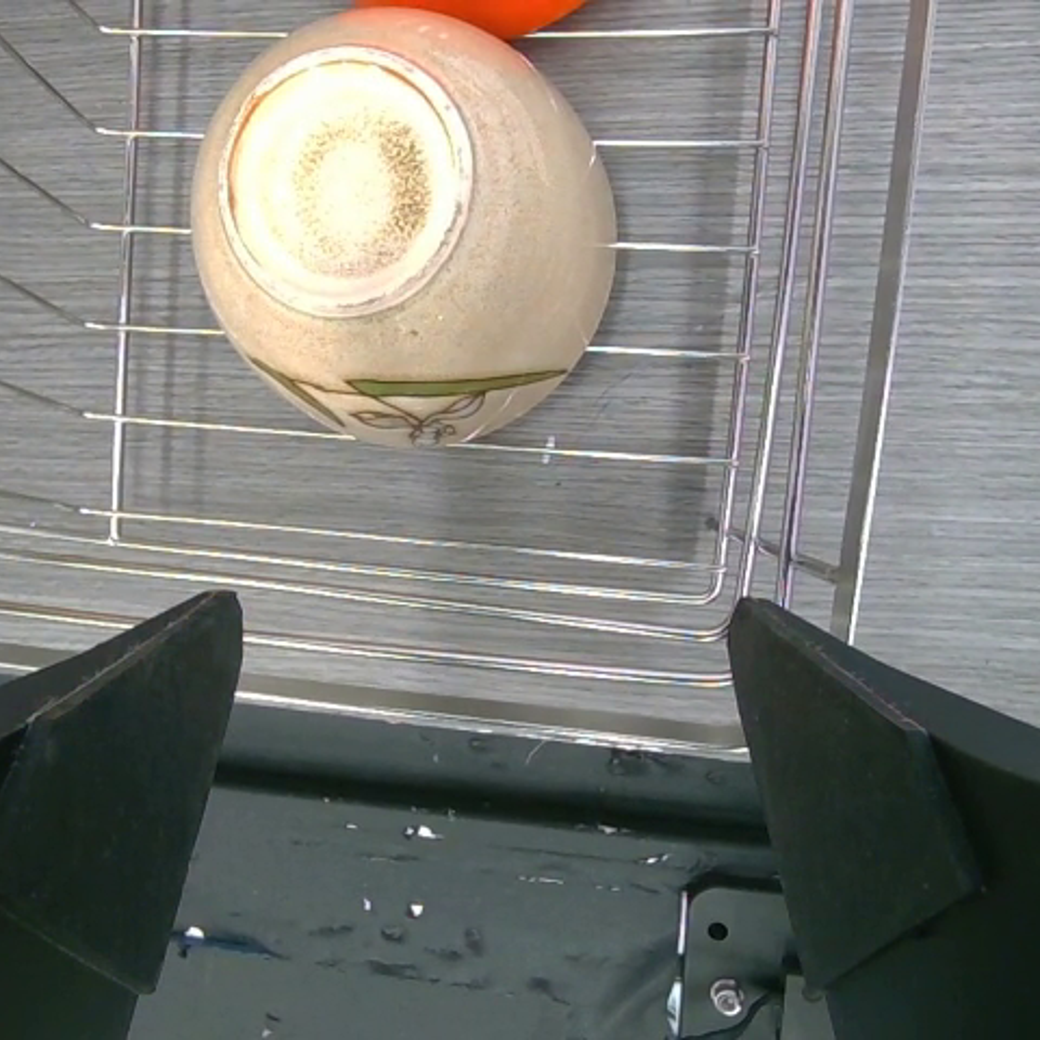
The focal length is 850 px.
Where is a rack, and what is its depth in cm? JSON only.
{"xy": [44, 453], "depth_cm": 30.8}
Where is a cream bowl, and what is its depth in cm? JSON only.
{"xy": [404, 204], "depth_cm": 18.6}
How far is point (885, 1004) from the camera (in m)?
0.09
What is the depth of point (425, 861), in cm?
29.1
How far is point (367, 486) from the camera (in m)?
0.29
